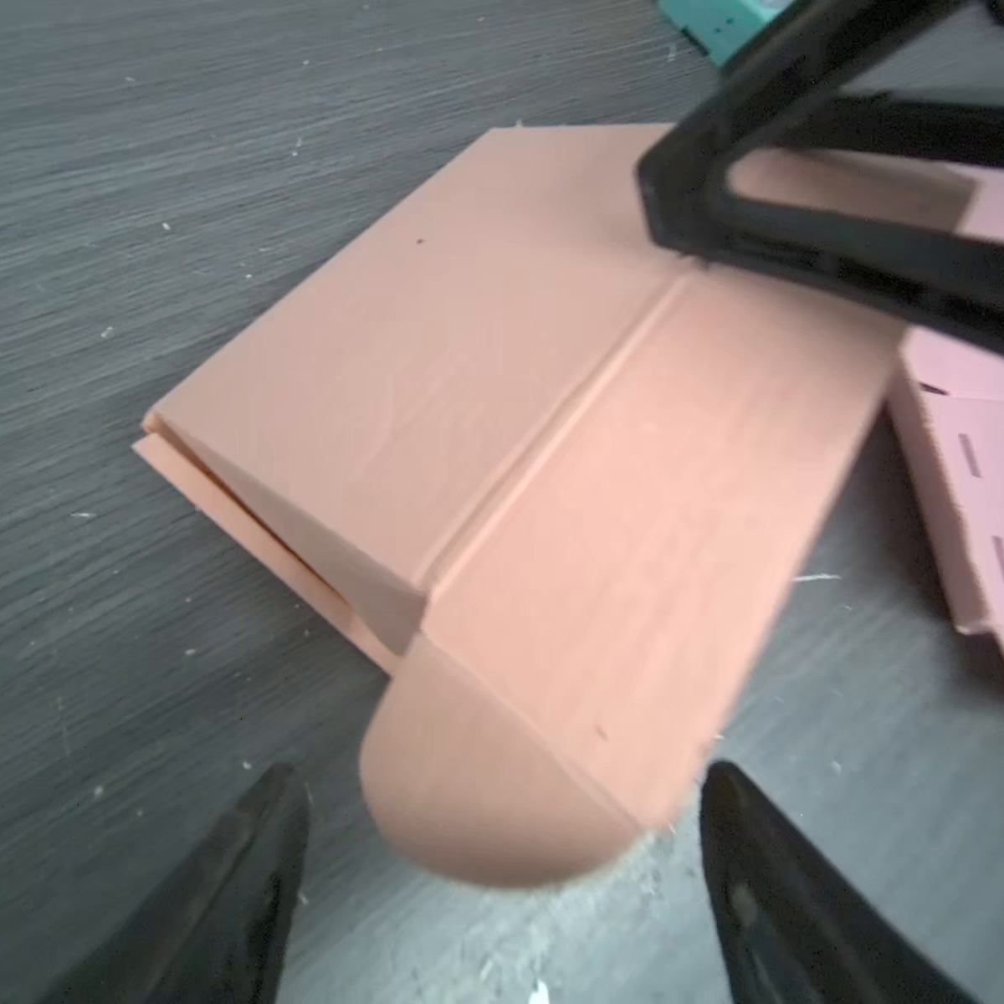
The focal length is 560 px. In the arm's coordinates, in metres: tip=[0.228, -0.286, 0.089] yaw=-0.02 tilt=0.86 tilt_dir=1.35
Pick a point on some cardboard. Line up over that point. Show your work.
Cardboard: at (529, 433)
Where the gripper would land: (492, 803)
Offset right in the image ≈ 0.002 m
Offset up in the image ≈ 0.056 m
Image right, in the arm's axes = (cos(yaw), sin(yaw)) = (cos(-0.02), sin(-0.02)) = (1.000, -0.020)
Image up, in the arm's axes = (-sin(yaw), cos(yaw)) = (0.020, 1.000)
Move = offset right × image right + offset up × image up = 0.002 × (1.000, -0.020) + 0.056 × (0.020, 1.000) = (0.003, 0.056) m
Target = tip + move = (0.228, -0.286) + (0.003, 0.056) = (0.231, -0.230) m
Distance to move = √(0.003² + 0.056²) = 0.056 m
Lined up already (within 0.02 m)? 0.056 ≥ 0.02, so no
